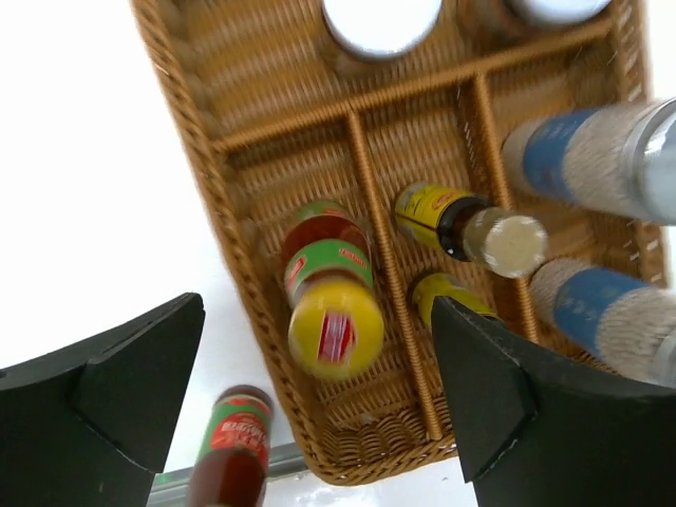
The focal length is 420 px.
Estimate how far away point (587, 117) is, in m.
0.231
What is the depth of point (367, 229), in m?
0.331
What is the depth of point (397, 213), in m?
0.299
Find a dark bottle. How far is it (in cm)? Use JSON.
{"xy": [230, 469], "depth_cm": 26.6}
